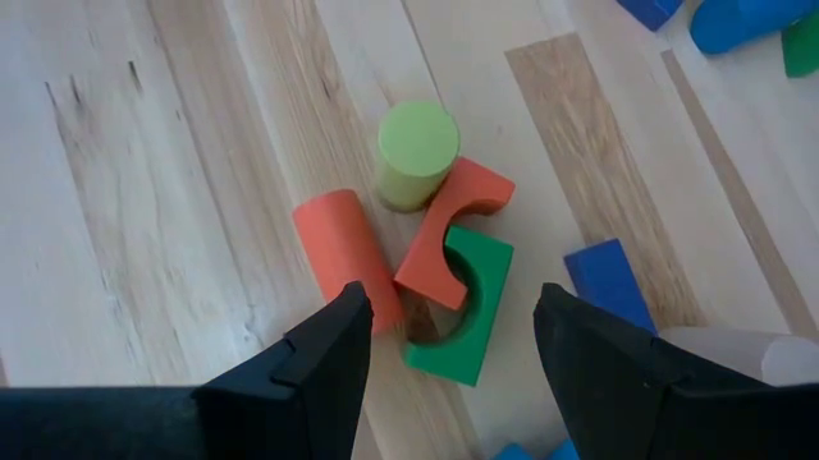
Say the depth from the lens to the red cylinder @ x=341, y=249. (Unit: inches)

6.6

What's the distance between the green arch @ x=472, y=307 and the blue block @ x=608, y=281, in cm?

6.9

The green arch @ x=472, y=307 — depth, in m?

0.177

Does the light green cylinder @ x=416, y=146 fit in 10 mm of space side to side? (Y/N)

N

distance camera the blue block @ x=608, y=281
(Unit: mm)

194

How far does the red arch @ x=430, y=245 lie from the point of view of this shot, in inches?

6.7

